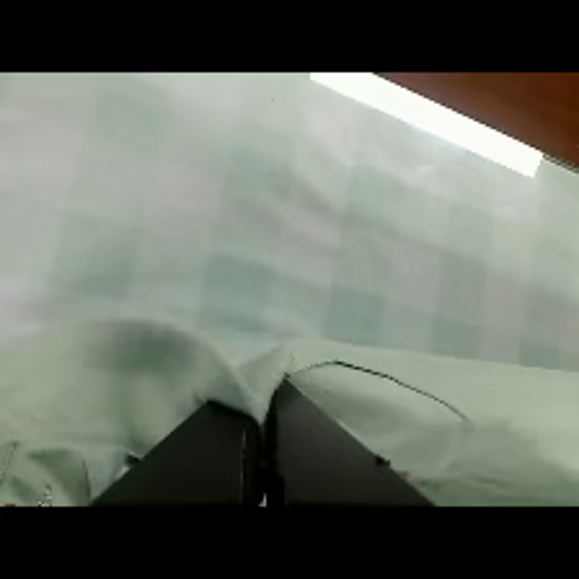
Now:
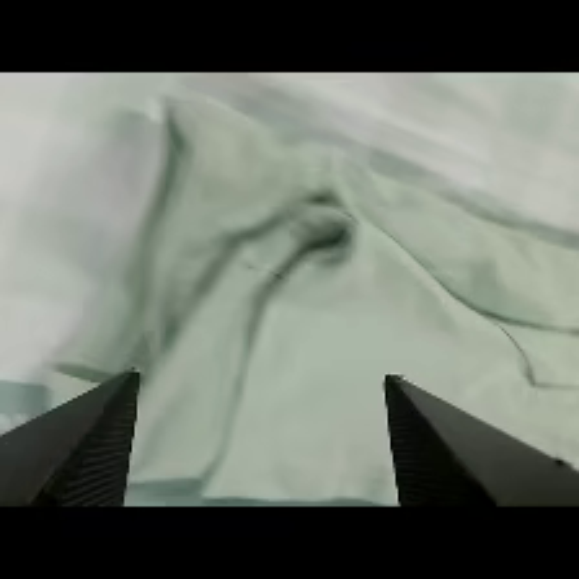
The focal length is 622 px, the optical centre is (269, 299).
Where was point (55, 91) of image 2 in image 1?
out of view
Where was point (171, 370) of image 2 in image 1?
out of view
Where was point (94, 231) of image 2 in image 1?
out of view
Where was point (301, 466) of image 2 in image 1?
out of view
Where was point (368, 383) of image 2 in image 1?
out of view
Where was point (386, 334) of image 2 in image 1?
out of view
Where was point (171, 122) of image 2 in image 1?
out of view
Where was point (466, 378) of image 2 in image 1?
out of view
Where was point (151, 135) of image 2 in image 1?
out of view
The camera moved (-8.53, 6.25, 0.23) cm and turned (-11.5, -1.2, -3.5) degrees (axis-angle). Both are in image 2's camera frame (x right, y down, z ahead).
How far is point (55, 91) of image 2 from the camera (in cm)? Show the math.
Same point in image 1: out of view, so can't triangulate
Depth by eye: about 26.6 cm
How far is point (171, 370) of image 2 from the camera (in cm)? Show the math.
Same point in image 1: out of view, so can't triangulate
Depth by eye: about 30.7 cm
